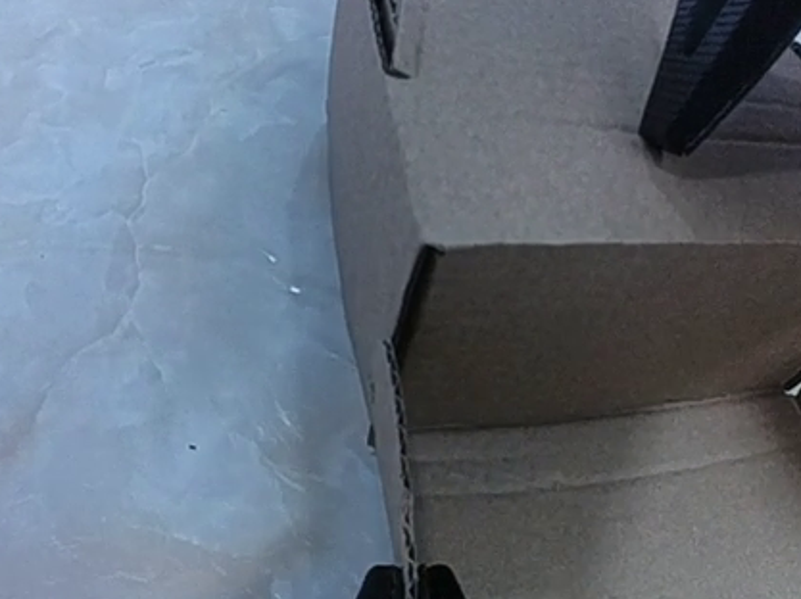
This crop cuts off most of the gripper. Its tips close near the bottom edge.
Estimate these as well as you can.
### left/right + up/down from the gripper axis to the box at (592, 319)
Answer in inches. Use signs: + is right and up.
+1.2, +1.2

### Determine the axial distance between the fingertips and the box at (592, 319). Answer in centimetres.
2.7

